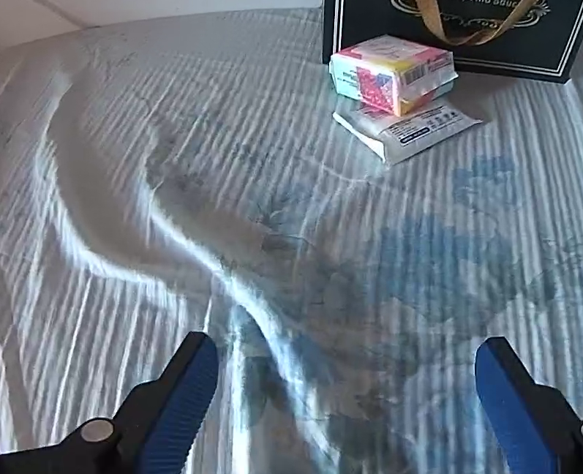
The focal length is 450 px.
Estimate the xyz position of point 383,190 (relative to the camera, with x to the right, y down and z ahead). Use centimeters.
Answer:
(6.9, -3.5, 33.2)

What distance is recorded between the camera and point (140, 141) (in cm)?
37.5

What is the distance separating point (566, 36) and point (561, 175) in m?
0.168

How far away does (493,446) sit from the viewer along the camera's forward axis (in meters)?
0.218

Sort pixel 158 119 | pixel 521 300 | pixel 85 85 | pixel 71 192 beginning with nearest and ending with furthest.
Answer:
pixel 521 300 → pixel 71 192 → pixel 158 119 → pixel 85 85

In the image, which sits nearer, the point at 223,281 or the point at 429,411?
the point at 429,411

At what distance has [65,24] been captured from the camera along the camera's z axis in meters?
0.508

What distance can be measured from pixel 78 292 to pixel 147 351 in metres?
0.071

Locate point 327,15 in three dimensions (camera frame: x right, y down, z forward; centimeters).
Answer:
(3.0, -21.0, 39.0)

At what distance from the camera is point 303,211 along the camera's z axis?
12.73 inches

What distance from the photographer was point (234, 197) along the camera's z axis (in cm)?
33.3

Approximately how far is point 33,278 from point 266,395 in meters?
0.194

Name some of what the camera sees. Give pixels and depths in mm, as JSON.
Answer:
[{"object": "white packet", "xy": [410, 129], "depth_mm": 349}]

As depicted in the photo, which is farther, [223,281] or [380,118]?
[380,118]

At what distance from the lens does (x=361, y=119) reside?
36.2cm

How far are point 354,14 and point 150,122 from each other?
21.5 cm

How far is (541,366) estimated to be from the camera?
0.800 ft

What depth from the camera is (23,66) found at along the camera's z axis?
47.4 centimetres
